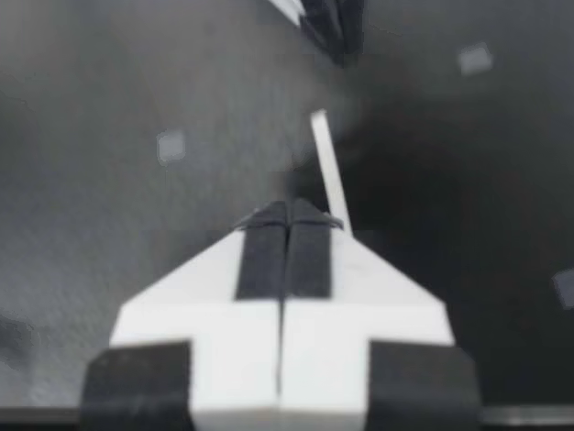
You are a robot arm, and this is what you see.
Straight-line distance, the stick at (330, 170) to the spot at pixel (546, 215): 12.8 centimeters.
The range offset of the spot at pixel (37, 26) beyond the spot at pixel (246, 105) is 13.3 centimeters.
From the camera's viewpoint, the farther of the spot at pixel (465, 185) and the spot at pixel (76, 185) is the spot at pixel (76, 185).
As for the spot at pixel (78, 104) and the stick at (330, 170), the farther away is the spot at pixel (78, 104).
The spot at pixel (247, 96) sits 42.4 centimeters from the camera.
